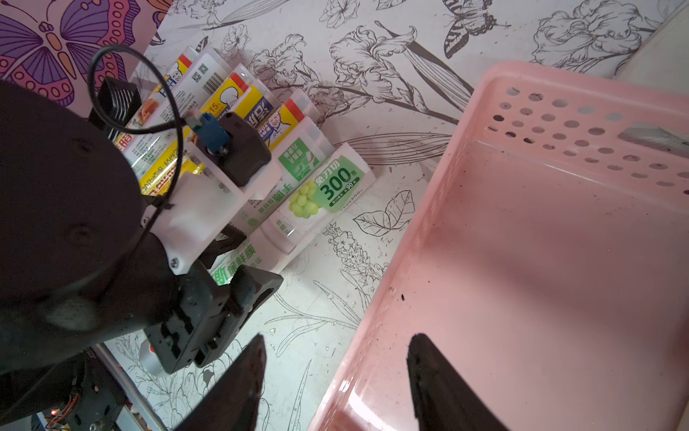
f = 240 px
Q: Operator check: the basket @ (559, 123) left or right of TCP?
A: Right
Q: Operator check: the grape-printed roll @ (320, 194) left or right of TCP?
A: Left
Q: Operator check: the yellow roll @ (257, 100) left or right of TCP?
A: Left
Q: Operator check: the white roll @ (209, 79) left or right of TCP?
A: Left
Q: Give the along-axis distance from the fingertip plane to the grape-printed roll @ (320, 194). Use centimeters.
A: ~14.9 centimeters
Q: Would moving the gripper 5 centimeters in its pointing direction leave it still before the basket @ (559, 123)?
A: Yes
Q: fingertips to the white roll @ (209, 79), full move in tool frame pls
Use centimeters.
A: Left by 17.6 centimeters, up by 9.0 centimeters, forward by 30.1 centimeters
